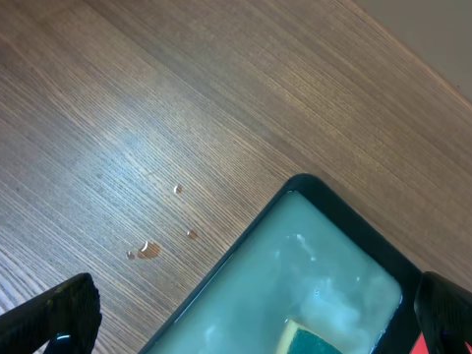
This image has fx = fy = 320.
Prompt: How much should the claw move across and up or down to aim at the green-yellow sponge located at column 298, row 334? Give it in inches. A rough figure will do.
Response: 1 inch to the right, 7 inches down

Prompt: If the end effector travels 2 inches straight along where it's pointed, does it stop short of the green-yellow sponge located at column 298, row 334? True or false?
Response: true

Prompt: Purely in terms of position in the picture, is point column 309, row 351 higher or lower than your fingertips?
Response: lower

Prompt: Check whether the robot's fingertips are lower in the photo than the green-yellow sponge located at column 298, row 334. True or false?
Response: false

